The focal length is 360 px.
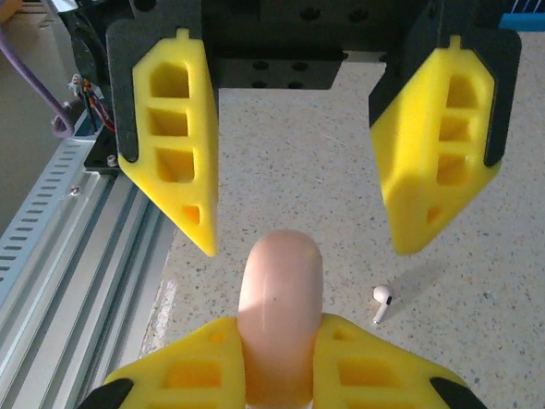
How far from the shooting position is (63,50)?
0.575 m

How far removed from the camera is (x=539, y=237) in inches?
13.15

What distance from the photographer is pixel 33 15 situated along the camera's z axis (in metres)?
0.665

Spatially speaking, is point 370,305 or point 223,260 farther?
point 223,260

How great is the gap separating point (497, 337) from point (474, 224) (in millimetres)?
109

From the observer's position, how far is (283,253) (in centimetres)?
8.8

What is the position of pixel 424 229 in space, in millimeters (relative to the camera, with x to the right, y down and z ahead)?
(47, 8, 112)

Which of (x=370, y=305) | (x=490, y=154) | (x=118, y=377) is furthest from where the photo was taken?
(x=370, y=305)

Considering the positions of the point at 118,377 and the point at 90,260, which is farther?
the point at 90,260

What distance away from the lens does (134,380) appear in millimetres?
63

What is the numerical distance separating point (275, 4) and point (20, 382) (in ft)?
1.041

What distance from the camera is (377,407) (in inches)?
2.26

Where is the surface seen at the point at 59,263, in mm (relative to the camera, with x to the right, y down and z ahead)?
(-198, 55, 334)

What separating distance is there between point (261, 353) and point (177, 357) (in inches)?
0.71

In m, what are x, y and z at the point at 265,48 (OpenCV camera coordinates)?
(-0.003, -0.060, 0.138)

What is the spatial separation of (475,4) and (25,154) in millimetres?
486

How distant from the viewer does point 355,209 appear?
362mm

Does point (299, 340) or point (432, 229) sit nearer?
point (299, 340)

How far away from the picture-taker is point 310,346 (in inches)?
3.08

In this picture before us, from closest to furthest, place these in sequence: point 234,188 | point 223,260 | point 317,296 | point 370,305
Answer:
point 317,296
point 370,305
point 223,260
point 234,188

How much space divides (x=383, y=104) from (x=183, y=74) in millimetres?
80

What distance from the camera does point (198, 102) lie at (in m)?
0.102

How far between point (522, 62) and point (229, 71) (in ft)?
1.805
